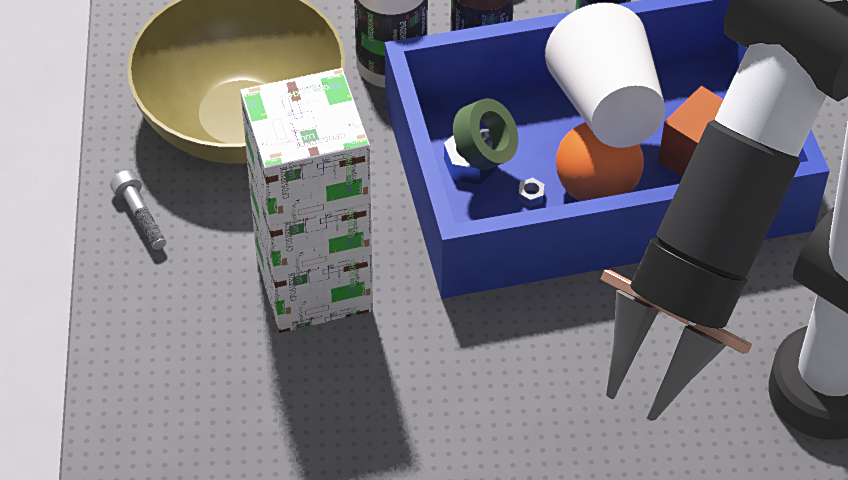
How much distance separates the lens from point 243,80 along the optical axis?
170.1cm

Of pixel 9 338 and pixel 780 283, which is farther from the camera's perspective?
pixel 9 338

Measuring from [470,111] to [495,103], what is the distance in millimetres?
29

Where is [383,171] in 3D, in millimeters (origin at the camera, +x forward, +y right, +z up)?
(1649, -32, 55)

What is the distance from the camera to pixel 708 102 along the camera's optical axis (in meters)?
1.63

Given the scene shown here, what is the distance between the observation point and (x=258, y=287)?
1.58 metres

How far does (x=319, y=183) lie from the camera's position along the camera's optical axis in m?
1.43

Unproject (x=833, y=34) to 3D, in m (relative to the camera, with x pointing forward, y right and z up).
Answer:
(1.054, 0.209, 0.105)

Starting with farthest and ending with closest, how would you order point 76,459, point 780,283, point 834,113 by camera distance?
point 834,113
point 780,283
point 76,459

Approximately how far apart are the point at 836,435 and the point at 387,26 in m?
0.48

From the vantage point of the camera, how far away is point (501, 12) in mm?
1669

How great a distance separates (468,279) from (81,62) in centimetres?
146.7

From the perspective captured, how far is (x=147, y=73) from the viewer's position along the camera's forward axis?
1.66 metres

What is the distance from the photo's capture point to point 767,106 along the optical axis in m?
1.08

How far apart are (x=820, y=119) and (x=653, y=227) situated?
0.21m

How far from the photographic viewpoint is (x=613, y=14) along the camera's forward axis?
1.58 metres

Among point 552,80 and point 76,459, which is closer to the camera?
point 76,459
